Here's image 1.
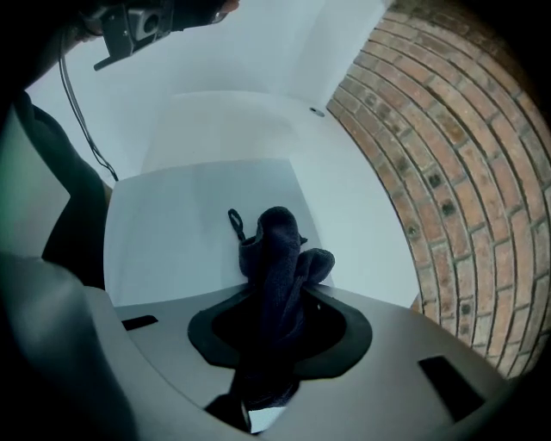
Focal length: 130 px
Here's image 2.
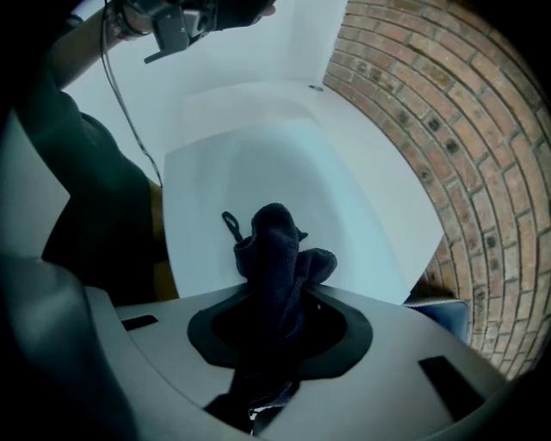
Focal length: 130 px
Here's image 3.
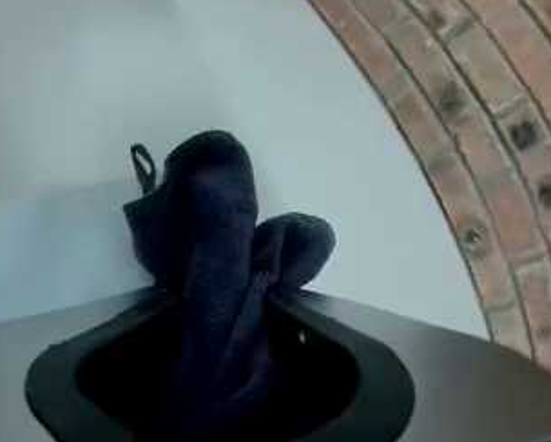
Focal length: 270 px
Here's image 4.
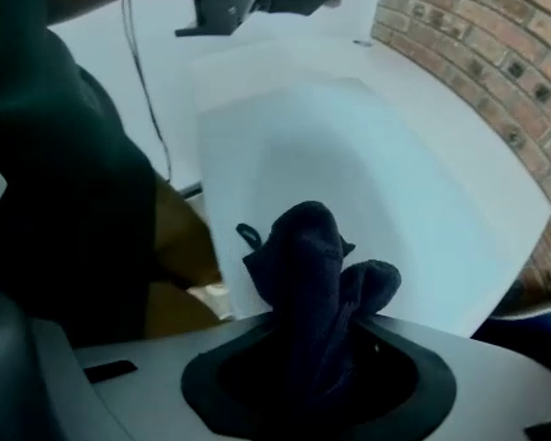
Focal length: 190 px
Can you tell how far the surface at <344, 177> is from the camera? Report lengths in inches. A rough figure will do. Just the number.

7

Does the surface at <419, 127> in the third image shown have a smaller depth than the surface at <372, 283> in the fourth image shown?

No

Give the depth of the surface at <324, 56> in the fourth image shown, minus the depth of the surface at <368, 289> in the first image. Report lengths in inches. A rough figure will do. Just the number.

7

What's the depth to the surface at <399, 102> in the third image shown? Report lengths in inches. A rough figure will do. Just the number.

15

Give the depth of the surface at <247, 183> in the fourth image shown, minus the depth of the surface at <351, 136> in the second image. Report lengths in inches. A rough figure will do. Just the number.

-5

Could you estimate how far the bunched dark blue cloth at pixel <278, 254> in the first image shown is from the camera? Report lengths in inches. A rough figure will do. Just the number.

4

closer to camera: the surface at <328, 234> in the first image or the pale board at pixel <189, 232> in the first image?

pale board at pixel <189, 232> in the first image

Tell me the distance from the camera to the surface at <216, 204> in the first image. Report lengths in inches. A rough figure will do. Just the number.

5

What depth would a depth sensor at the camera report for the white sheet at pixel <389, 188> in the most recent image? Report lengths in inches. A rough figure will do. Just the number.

6

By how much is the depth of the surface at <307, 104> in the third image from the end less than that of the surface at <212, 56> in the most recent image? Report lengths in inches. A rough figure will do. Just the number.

5

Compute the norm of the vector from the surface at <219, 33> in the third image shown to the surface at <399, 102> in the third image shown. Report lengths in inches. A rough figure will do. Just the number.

11

